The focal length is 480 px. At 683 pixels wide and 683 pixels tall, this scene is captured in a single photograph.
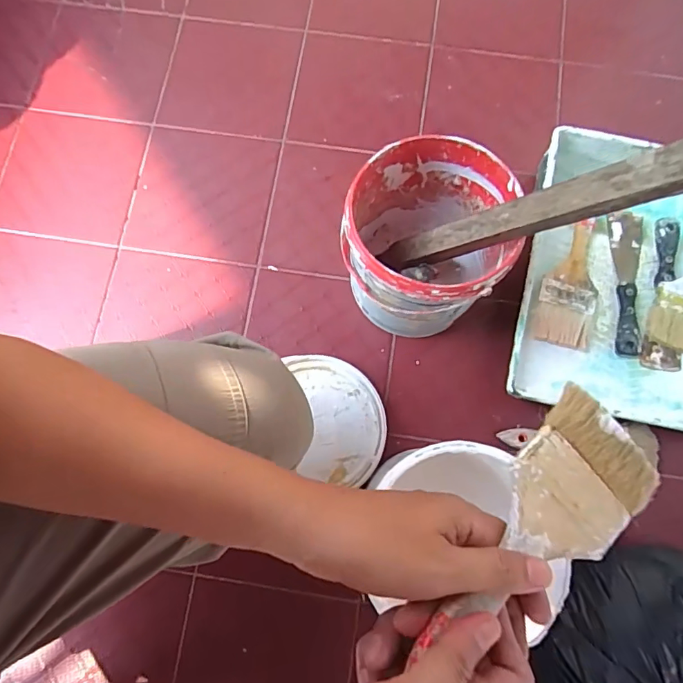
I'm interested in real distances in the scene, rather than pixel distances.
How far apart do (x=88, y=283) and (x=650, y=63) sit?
3.049ft

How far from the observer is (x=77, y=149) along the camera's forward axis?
73.5 cm

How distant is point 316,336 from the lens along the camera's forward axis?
65.8cm

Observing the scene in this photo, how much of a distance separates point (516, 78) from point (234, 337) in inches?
24.23

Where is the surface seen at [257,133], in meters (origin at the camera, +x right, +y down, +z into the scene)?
(-0.126, -0.312, 0.721)

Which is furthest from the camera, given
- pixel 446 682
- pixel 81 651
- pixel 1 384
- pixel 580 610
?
pixel 81 651

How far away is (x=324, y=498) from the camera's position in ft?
0.848

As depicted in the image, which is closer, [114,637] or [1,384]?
[1,384]

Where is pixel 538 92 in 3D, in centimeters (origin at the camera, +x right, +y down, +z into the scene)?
(30.4, -38.5, 74.0)

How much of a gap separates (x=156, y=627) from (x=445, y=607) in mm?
467

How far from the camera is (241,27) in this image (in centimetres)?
77.2

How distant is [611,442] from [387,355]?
375 millimetres

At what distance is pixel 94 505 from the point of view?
10.93 inches

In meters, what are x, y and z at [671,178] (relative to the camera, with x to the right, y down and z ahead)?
(0.240, -0.118, 0.348)

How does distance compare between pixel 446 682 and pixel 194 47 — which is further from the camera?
pixel 194 47

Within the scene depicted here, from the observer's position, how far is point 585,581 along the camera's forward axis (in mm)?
507

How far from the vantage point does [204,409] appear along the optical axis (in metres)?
0.365

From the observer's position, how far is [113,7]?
0.805 metres

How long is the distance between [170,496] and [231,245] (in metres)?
0.483

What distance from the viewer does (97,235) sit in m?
0.697

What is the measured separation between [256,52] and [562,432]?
2.433ft

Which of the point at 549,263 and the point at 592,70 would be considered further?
the point at 592,70

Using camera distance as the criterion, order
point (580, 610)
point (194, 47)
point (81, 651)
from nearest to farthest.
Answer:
point (580, 610), point (81, 651), point (194, 47)
